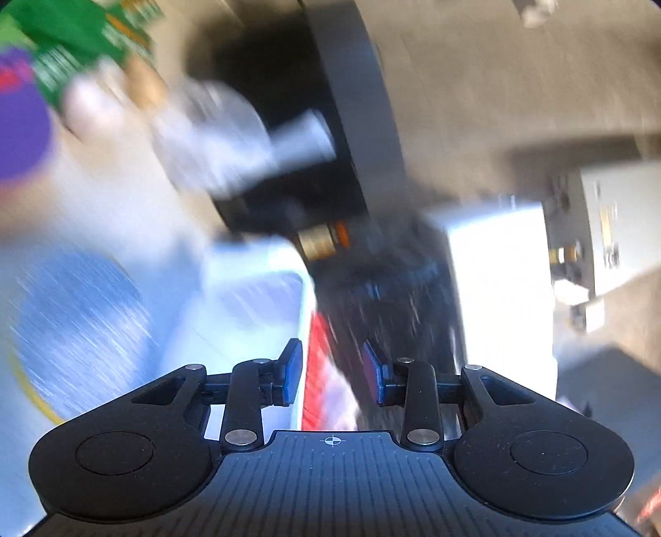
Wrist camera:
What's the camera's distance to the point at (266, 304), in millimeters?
The camera is 273mm from the point at (266, 304).
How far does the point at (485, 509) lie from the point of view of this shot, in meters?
0.036m, roughly.
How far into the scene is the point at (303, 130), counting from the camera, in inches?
Somewhere near 10.5in.
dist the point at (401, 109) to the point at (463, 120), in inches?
Somewhere around 5.3in.
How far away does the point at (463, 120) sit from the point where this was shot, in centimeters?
It's 54.4cm away.
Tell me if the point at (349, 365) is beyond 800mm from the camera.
No
